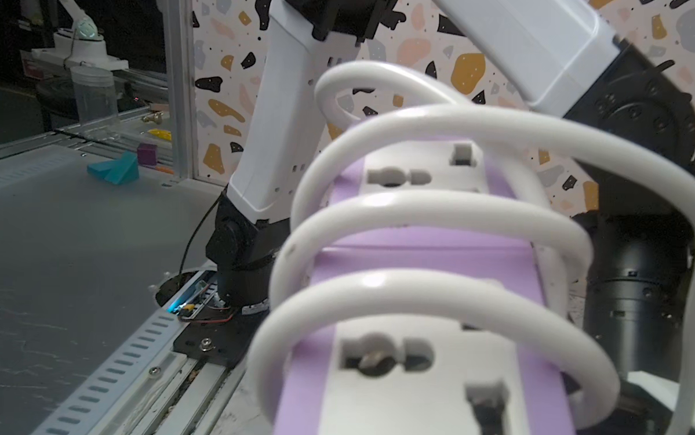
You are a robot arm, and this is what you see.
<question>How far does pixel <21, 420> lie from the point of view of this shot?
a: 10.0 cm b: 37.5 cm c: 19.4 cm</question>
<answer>b</answer>
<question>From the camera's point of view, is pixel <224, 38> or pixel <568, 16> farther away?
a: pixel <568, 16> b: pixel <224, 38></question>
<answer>b</answer>
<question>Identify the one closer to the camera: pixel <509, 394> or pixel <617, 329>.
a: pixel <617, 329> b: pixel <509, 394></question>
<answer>b</answer>
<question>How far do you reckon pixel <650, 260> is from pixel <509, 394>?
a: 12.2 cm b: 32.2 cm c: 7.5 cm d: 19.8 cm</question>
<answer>d</answer>
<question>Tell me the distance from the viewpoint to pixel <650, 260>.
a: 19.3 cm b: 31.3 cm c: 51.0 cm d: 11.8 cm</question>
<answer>a</answer>
